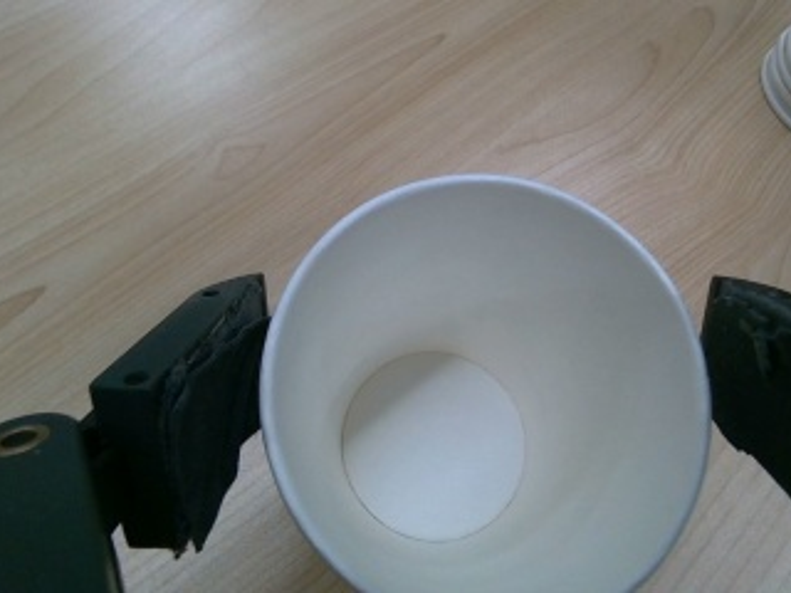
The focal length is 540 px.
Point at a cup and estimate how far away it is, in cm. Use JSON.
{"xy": [485, 403], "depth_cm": 15.8}
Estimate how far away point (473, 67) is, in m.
0.22
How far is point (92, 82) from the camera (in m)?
0.20
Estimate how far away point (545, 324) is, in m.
0.11
